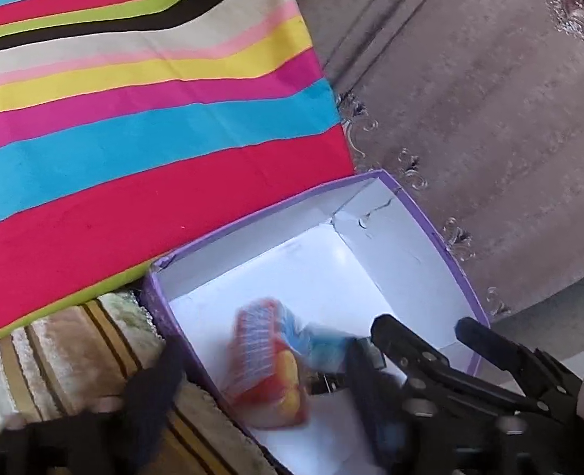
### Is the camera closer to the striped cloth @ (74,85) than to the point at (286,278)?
Yes.

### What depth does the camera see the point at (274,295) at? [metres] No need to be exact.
0.34

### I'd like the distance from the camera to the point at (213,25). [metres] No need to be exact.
0.35

